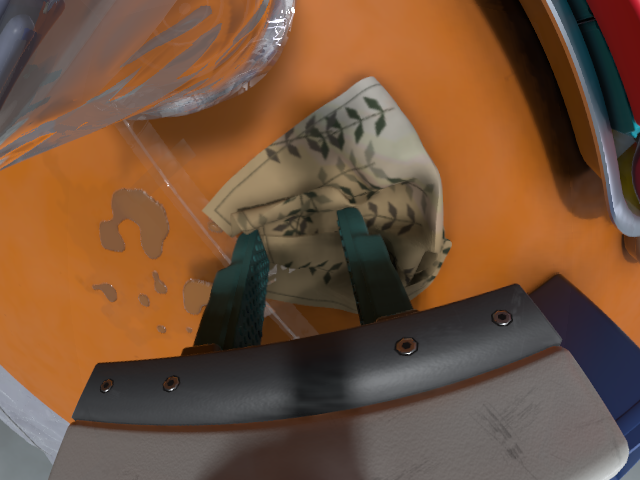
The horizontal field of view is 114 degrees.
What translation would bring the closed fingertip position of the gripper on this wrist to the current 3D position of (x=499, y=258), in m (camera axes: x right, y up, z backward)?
(0.113, -0.012, -0.014)

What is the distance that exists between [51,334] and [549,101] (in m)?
0.364

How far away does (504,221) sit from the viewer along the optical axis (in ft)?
0.511

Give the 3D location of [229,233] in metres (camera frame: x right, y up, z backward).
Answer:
(-0.043, 0.003, -0.147)

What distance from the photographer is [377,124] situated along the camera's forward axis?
119mm

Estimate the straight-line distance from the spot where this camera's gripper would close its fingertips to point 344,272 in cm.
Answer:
2.9

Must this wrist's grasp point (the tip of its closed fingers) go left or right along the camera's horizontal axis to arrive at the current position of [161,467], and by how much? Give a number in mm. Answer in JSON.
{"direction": "left", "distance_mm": 19}

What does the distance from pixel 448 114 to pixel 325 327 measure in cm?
13.1

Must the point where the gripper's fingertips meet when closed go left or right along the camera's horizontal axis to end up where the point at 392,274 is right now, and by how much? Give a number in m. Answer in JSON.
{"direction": "right", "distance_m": 0.031}

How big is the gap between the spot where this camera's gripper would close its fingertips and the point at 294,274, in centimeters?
2.2

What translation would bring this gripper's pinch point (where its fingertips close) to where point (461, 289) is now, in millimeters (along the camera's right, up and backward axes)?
(92, -30, -22)

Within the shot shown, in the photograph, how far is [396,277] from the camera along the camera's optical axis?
0.096 meters

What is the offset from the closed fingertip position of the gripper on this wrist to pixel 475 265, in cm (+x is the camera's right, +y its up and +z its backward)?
(9.7, -1.6, -1.5)

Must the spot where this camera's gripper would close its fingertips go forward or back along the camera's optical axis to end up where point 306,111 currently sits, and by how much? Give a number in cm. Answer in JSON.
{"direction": "back", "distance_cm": 2.4}

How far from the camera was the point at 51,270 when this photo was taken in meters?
0.157

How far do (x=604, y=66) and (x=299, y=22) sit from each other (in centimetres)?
12.1

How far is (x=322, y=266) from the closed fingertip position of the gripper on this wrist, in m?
0.018

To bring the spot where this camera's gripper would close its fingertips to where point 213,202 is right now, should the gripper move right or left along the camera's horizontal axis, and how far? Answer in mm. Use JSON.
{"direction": "left", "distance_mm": 41}

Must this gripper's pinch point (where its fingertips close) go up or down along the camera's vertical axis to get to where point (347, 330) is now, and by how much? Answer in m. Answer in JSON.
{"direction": "down", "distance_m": 0.020}

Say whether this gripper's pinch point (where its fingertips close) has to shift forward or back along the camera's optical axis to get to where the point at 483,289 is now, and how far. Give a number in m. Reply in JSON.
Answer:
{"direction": "forward", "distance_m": 0.024}
